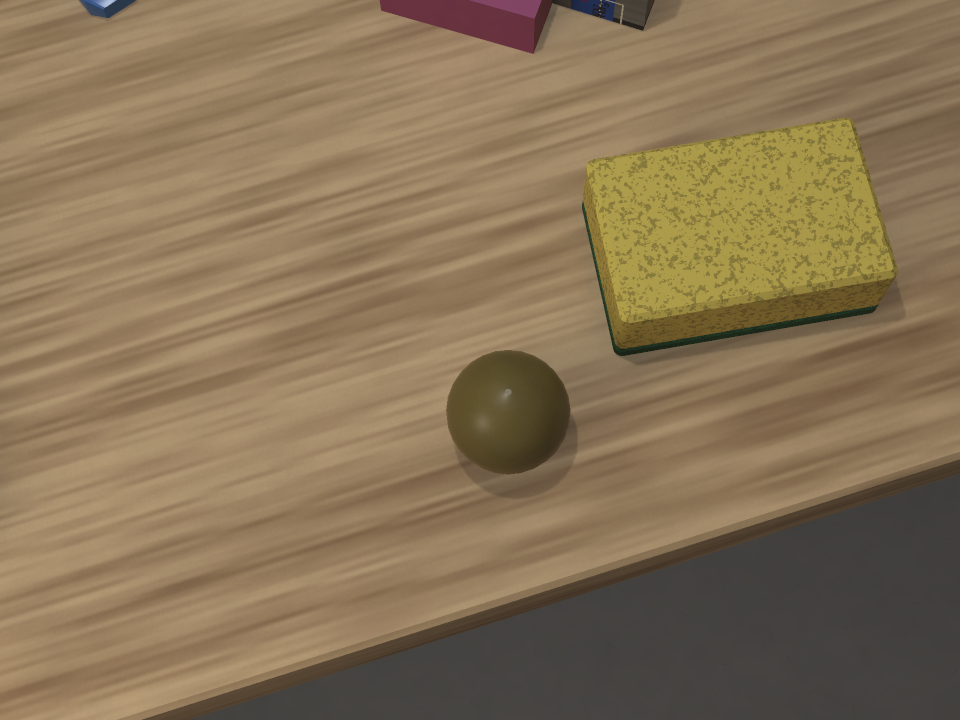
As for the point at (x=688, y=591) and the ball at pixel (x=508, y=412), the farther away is the point at (x=688, y=591).
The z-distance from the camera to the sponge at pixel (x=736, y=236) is 50 centimetres.
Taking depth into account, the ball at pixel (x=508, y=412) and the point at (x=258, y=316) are 11 centimetres apart.
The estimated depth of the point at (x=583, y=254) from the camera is 53 centimetres.
